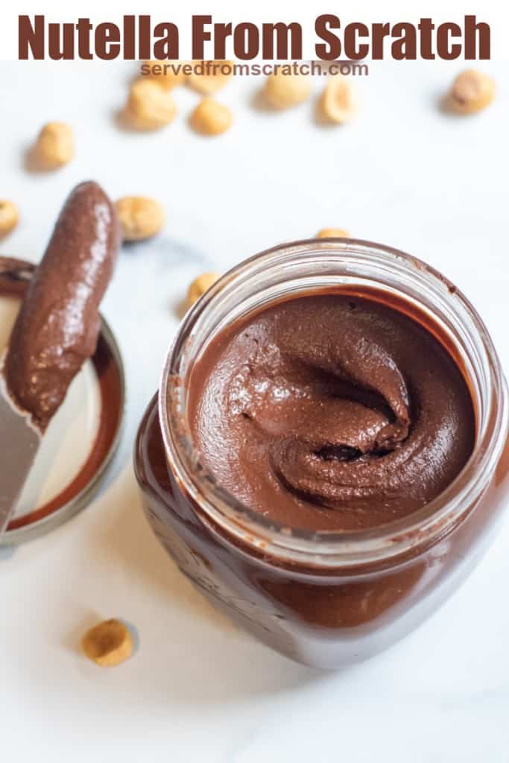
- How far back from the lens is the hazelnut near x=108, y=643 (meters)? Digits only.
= 0.405
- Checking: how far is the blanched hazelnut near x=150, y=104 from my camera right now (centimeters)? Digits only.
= 44.1
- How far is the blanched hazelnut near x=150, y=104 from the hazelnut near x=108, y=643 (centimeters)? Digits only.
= 15.1
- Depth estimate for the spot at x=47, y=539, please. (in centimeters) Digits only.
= 41.5
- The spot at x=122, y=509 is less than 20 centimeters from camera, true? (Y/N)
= N
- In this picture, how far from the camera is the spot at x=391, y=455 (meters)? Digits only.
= 0.337
